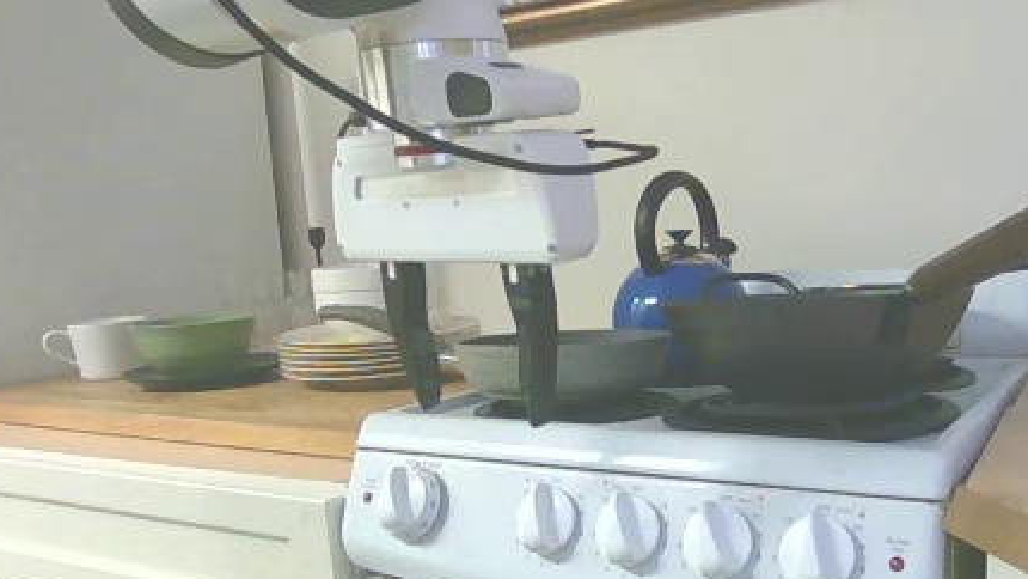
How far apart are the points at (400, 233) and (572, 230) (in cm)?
13.2
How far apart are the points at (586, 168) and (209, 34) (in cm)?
20.8
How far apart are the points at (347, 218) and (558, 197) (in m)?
0.181
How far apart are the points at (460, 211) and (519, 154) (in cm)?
6.6
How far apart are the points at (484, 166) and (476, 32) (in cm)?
7.4
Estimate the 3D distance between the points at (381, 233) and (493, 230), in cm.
10.0
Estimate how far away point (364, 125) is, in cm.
60.9
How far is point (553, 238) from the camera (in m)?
0.514
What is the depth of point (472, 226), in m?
0.550
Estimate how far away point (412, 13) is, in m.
0.511
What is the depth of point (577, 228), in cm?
52.2
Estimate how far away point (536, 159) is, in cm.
50.4
